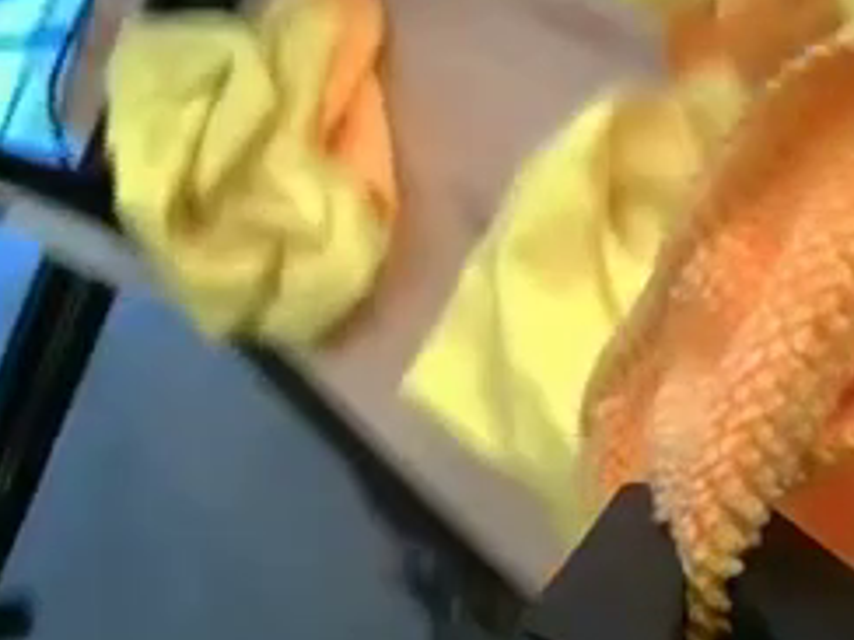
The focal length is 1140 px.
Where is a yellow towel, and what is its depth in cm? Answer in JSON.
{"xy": [246, 99], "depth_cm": 56.5}
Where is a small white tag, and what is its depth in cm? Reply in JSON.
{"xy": [85, 246], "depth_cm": 65.7}
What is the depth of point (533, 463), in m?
0.432
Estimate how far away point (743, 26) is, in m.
0.423
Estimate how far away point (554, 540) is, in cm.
48.2
